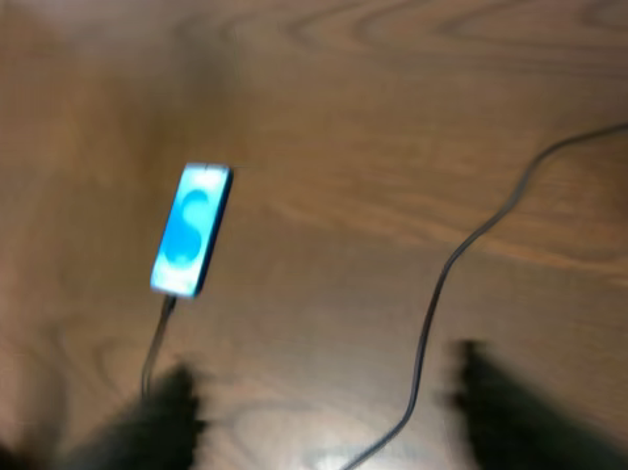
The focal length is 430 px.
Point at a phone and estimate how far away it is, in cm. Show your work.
Pixel: (181, 260)
Edges: (172, 294), (209, 164)
Size in the image = sqrt((209 - 172)^2 + (294 - 164)^2) = 135 px
Real size: about 16.7 cm
Depth = focal length * real size / size in the image = 430 * 16.7 / 135 = 53.2 cm
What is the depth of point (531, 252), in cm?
38.1
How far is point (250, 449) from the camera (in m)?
0.428
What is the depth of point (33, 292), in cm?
60.6
